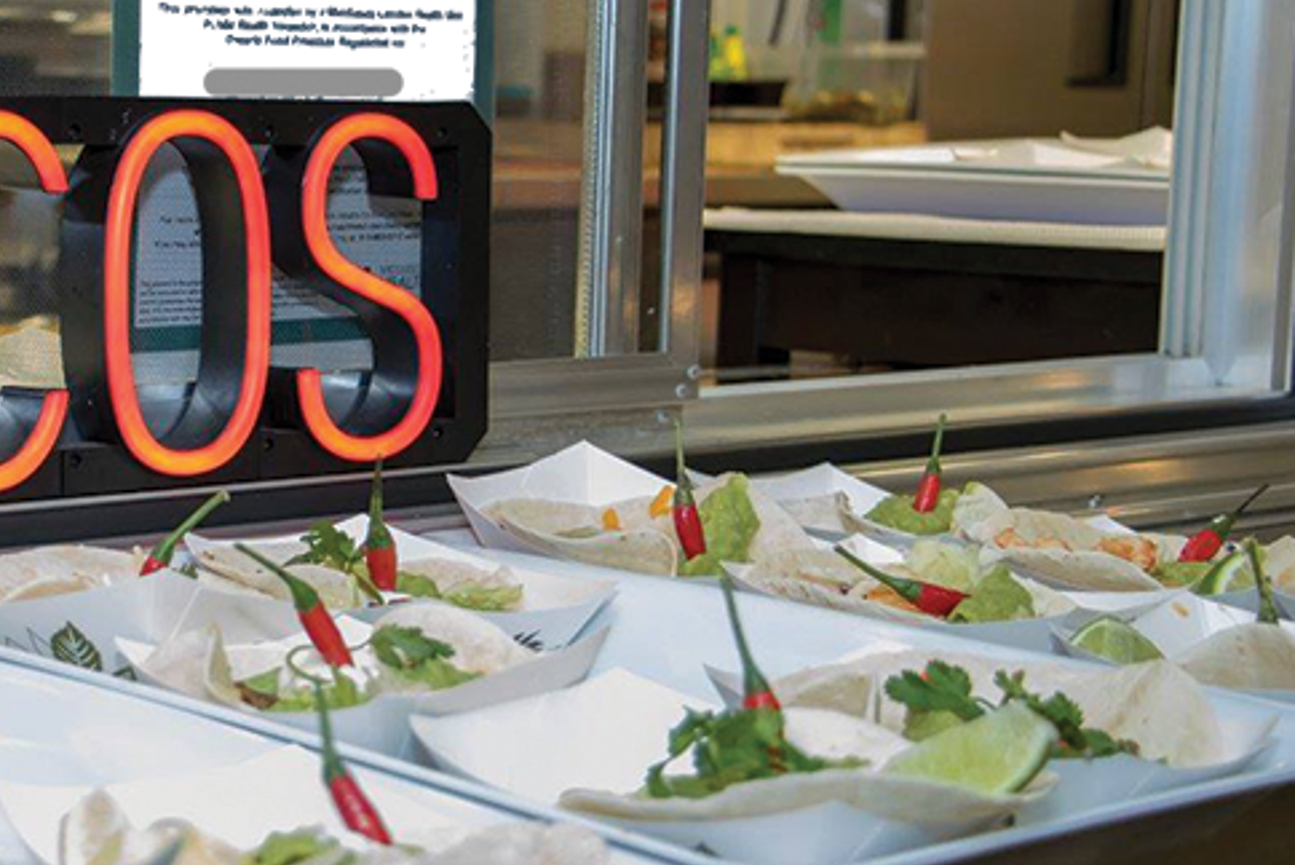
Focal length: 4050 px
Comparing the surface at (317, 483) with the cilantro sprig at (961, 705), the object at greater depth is the surface at (317, 483).
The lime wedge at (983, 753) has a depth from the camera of 1.21 m.
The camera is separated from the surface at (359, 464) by 1.86 m.
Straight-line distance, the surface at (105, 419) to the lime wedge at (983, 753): 0.63 m.
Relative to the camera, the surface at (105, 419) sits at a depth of 1.76 m.
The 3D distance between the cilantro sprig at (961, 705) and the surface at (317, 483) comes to 0.59 m.
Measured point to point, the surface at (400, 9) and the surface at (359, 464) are 0.28 m apart.
